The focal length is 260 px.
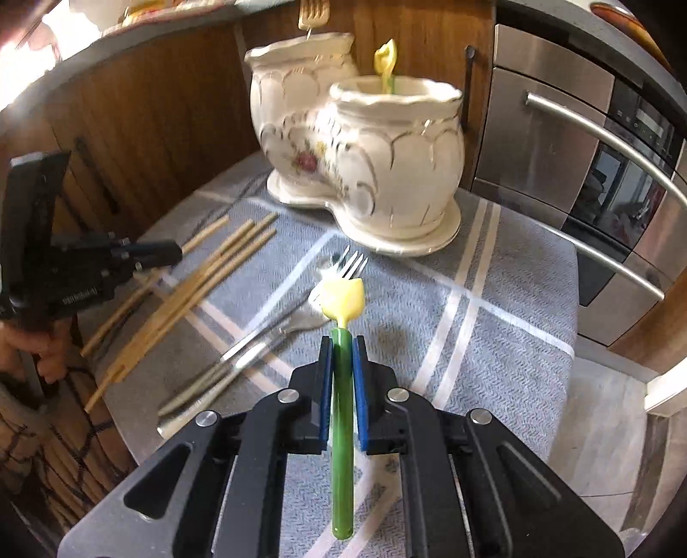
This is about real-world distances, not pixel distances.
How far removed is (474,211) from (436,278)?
9.2 centimetres

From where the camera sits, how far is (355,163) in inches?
5.32

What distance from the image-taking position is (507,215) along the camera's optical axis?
0.215 meters

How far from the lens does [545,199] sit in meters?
0.350

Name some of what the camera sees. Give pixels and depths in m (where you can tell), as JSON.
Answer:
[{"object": "metal forks", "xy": [275, 335], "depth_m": 0.166}, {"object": "steel oven", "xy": [601, 171]}, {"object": "yellow-headed utensil", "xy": [386, 64], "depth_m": 0.138}]

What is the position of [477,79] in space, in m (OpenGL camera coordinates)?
(0.203, 0.301, -0.266)

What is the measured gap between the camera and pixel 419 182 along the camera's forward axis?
0.440ft

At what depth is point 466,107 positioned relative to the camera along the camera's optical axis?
30.8cm

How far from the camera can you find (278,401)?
7.6 cm

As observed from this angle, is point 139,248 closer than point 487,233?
Yes

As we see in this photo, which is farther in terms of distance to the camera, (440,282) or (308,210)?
(308,210)

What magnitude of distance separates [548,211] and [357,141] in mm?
441

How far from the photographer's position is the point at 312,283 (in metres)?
0.189

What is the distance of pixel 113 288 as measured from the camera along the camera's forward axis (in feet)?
0.416

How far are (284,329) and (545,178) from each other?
463mm

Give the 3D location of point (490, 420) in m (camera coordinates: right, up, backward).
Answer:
(0.045, -0.041, -0.062)

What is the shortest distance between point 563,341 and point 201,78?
2.050ft

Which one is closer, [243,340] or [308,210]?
[243,340]
